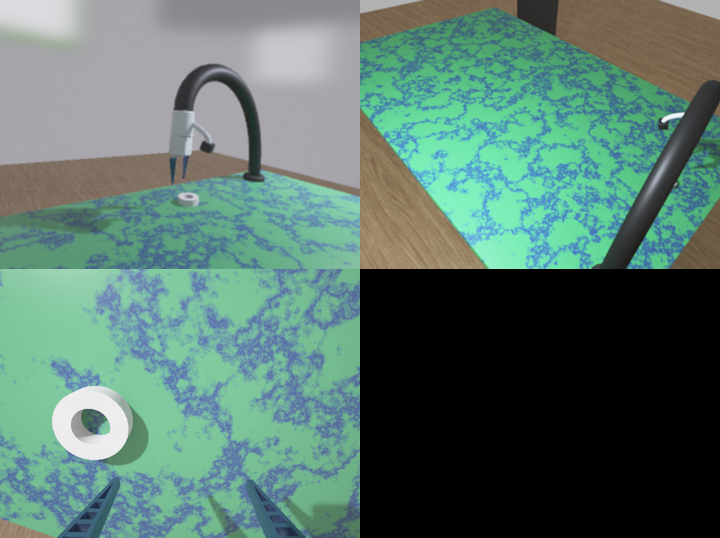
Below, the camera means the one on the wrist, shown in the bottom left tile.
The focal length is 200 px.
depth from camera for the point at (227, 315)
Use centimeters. 16.2 centimeters
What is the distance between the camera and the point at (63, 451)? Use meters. 0.192 meters
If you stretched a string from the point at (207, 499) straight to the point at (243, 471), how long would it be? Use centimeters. 4.8 centimeters
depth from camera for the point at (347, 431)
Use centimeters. 19.3 centimeters
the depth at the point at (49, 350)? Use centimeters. 16.6 centimeters
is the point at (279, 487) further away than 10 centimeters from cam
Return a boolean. true
